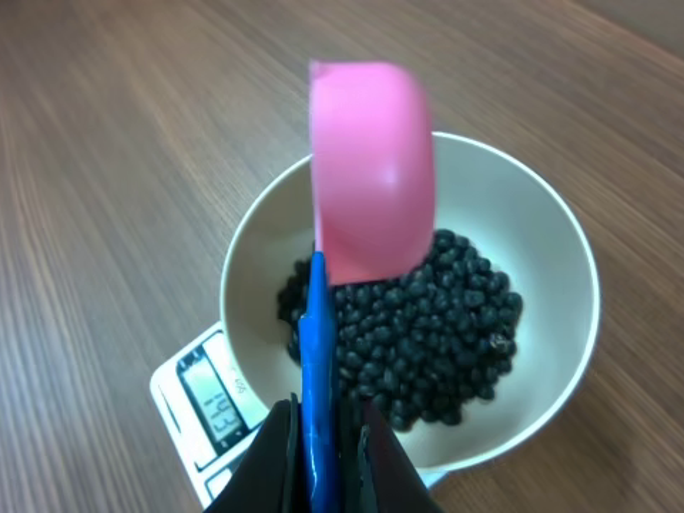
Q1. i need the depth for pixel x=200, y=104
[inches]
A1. Relative to the camera, pixel x=200, y=104 sits at a depth of 17.0 in.

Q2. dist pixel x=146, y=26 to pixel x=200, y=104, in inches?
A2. A straight line from pixel x=146, y=26 to pixel x=200, y=104 would be 6.3 in long.

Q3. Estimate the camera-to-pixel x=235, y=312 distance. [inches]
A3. Along the camera's viewing axis, pixel x=235, y=312 is 8.8 in out.

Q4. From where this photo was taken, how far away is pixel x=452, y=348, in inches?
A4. Pixel x=452, y=348 lies at roughly 9.4 in from the camera.

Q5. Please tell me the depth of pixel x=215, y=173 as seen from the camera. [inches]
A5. The camera sees pixel x=215, y=173 at a depth of 15.3 in.

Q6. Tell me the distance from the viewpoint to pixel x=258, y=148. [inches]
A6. Relative to the camera, pixel x=258, y=148 sits at a depth of 15.6 in.

